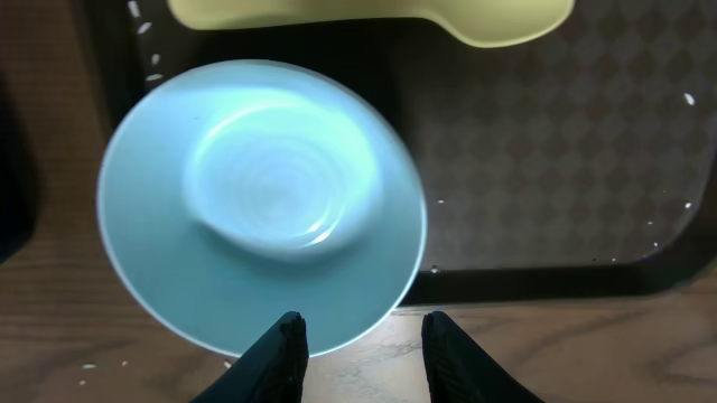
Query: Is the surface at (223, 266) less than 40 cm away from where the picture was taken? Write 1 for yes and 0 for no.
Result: 1
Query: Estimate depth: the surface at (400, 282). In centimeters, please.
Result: Approx. 14.3 cm
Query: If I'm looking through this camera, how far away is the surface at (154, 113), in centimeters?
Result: Approx. 12.6 cm
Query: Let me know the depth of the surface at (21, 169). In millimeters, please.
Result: Approx. 173 mm
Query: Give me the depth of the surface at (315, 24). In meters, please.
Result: Approx. 0.153 m
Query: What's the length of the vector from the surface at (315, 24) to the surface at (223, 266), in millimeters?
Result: Approx. 119 mm
